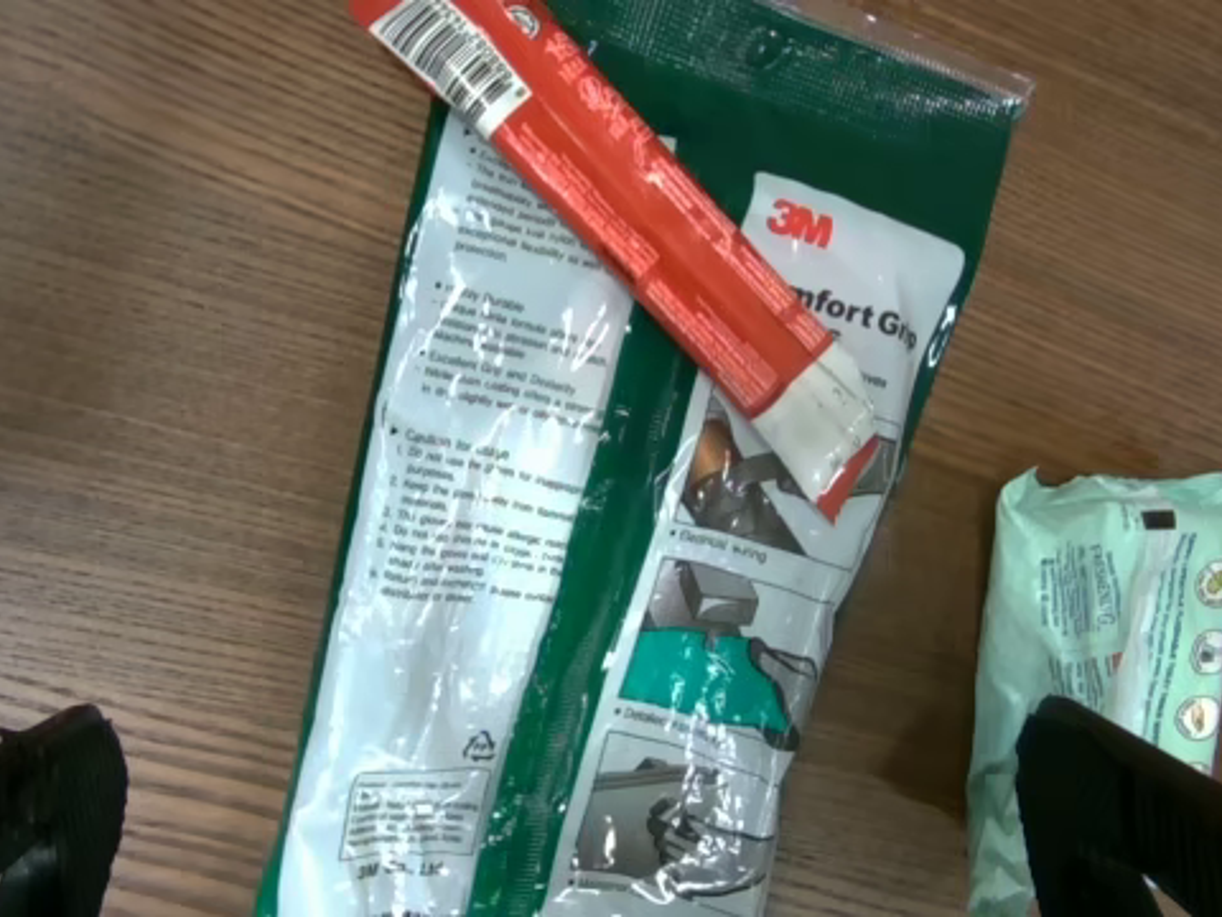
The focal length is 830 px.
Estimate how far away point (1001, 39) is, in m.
0.211
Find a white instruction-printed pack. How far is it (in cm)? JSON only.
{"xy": [596, 571], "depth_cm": 20.0}
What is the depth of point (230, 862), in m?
0.205
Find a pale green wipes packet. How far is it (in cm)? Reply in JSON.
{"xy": [1116, 546], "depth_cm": 20.6}
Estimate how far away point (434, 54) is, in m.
0.169
